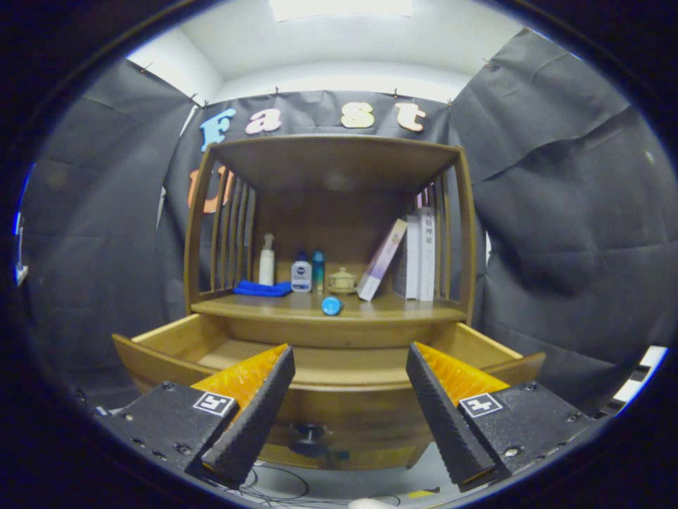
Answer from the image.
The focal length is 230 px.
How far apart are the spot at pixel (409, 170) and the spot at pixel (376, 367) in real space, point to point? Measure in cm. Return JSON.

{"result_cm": 51.4}

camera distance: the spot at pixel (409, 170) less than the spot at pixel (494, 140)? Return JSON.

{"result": true}

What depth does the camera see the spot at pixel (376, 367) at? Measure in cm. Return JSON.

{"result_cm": 36.3}

